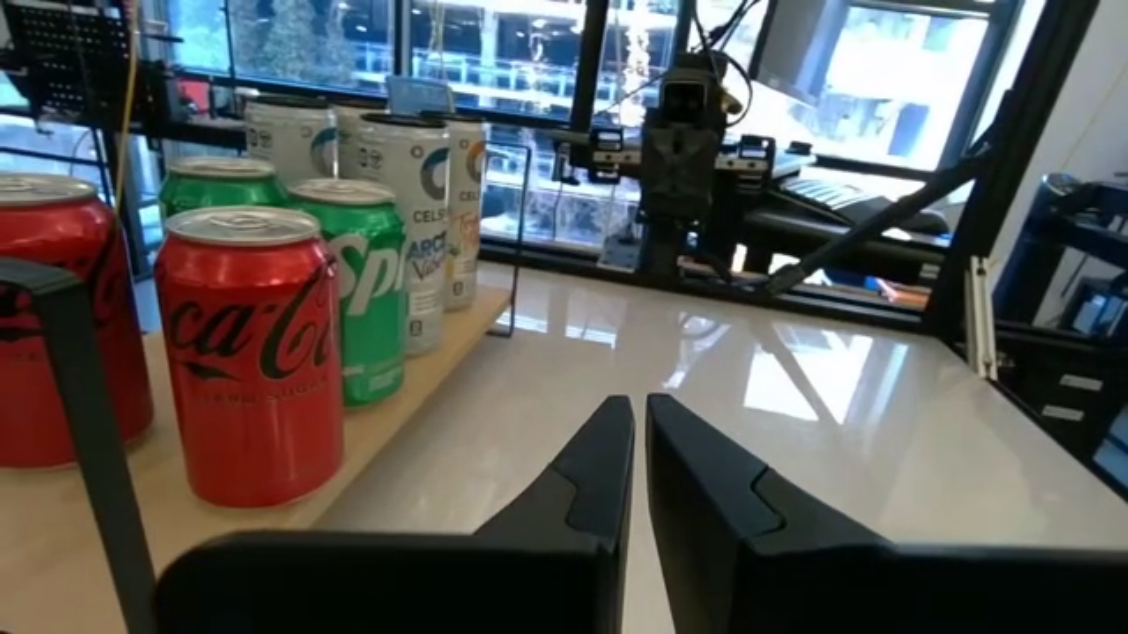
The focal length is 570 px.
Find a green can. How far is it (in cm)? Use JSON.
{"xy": [214, 182], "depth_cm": 29.4}
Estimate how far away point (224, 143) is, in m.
2.000
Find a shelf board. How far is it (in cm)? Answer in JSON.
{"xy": [57, 589], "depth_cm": 20.3}
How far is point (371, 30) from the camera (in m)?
3.218
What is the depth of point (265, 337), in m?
0.214
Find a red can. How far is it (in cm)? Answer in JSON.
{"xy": [244, 261], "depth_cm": 20.7}
